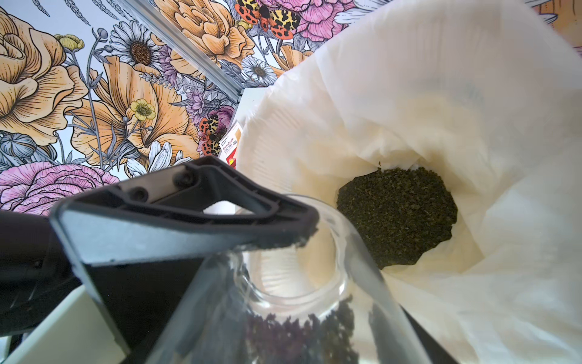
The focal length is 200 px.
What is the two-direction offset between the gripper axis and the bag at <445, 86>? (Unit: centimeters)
The gripper should go 15.9 centimeters right and 8.3 centimeters up.

